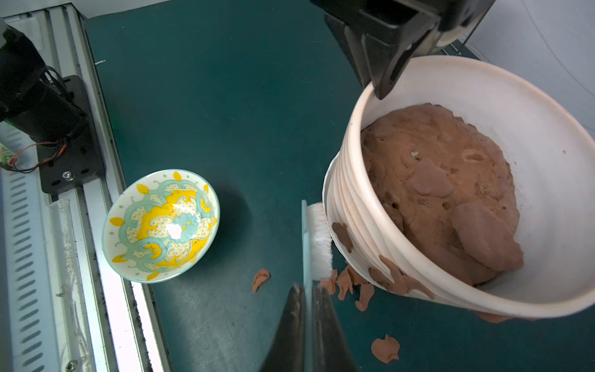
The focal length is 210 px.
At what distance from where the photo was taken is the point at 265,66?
428mm

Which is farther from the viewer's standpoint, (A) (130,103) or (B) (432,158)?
(A) (130,103)

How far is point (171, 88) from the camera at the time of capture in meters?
0.389

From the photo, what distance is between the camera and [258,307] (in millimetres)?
261

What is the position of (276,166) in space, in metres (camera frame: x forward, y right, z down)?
(0.340, -0.039, -0.024)

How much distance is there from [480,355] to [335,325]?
0.326 m

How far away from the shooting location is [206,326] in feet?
0.820

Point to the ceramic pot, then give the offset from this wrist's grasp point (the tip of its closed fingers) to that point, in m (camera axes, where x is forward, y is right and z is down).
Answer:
[531, 128], offset (0.111, 0.228, -0.101)

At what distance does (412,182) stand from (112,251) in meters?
0.318

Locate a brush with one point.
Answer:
[319,238]

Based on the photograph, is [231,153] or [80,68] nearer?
[231,153]

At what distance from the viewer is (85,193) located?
30.1 cm

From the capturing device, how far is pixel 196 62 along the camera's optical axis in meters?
0.418

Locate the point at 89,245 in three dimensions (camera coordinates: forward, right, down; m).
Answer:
(0.277, -0.281, 0.077)

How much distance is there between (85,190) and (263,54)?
1.245ft

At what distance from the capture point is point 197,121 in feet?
1.192

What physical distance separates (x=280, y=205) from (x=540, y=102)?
300mm

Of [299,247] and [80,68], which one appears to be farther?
[80,68]

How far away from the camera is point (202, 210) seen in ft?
0.933
